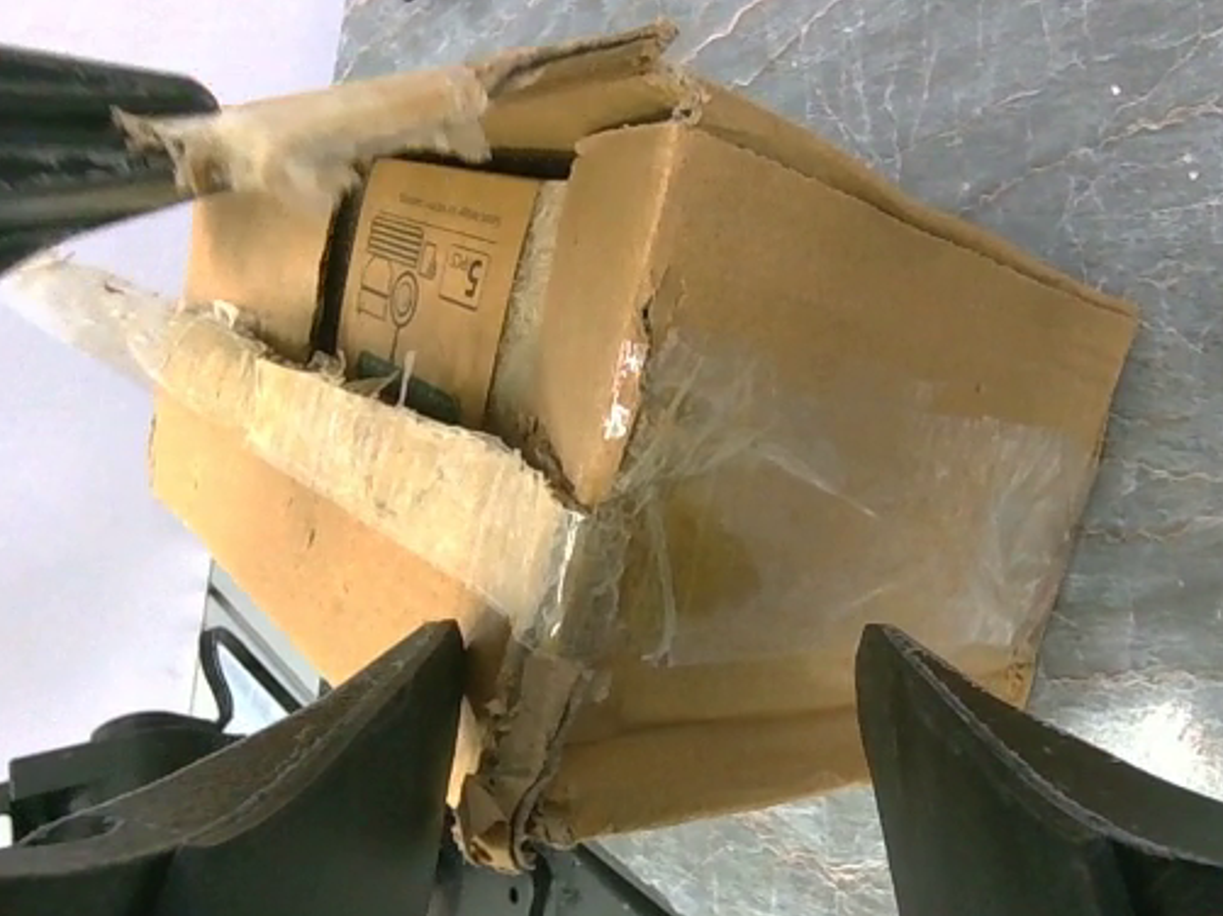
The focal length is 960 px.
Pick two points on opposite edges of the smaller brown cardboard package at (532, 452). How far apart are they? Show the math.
Physical size ~ 23.3 cm
Edge pixels: (182, 517), (1129, 343)
Apparent size = sqrt((1129 - 182)**2 + (517 - 343)**2) = 963 px
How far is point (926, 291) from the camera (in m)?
0.156
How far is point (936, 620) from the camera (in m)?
0.186
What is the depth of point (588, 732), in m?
0.135
